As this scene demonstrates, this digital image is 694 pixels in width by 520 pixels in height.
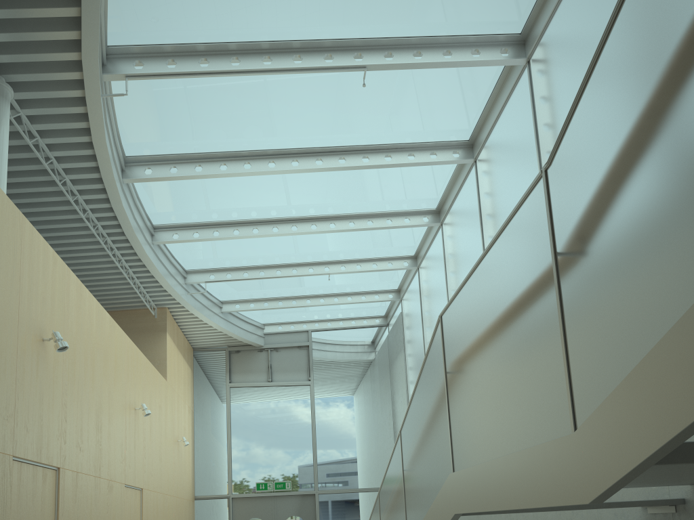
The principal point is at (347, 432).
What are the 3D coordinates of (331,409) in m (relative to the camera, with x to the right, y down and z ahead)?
(-0.38, -0.53, 13.79)

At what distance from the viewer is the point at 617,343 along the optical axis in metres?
1.72

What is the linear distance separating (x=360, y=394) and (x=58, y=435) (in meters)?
9.04

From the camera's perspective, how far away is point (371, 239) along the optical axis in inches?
392

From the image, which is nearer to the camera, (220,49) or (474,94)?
(220,49)

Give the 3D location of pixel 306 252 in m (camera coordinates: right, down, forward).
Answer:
(-0.71, -3.19, 10.18)

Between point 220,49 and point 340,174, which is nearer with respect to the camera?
point 220,49

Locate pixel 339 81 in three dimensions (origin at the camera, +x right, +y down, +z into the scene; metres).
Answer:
(-0.08, -3.74, 6.13)

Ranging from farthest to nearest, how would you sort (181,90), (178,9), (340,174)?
(340,174)
(181,90)
(178,9)

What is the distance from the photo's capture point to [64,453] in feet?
18.4

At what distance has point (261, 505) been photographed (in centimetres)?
1332

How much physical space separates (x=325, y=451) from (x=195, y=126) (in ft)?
26.8

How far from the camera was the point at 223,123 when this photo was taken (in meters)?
6.56

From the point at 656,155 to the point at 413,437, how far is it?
315 cm

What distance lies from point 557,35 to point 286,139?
3180 mm

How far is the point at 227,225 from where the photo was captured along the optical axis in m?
8.84

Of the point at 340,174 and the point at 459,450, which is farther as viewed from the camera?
the point at 340,174

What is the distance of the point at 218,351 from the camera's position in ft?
45.1

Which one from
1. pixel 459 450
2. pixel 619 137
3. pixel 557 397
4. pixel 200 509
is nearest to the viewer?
pixel 619 137

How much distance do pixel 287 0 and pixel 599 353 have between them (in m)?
4.99

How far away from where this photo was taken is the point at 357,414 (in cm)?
1383

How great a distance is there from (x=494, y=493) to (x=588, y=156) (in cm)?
149

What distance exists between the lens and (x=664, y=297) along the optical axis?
150 centimetres
